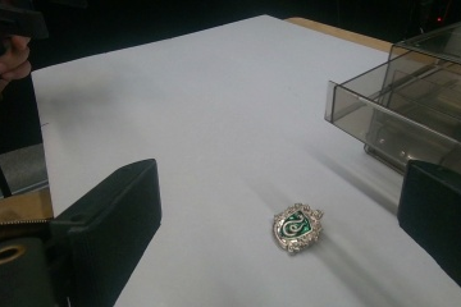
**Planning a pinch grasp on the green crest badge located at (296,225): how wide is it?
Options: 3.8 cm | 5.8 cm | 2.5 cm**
3.8 cm

